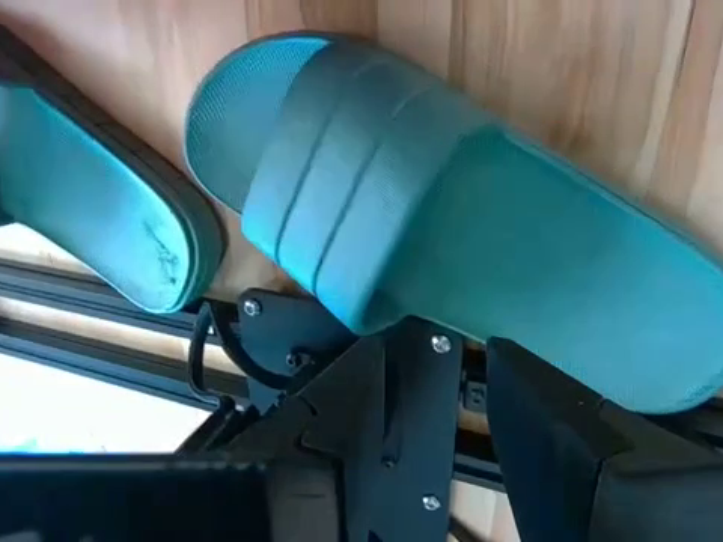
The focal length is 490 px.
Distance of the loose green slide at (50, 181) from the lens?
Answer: 31 centimetres
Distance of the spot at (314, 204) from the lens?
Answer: 19 centimetres
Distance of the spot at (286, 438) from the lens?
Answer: 6 centimetres
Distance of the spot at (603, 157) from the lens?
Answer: 20 centimetres
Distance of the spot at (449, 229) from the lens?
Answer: 21 centimetres
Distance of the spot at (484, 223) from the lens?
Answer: 21 centimetres
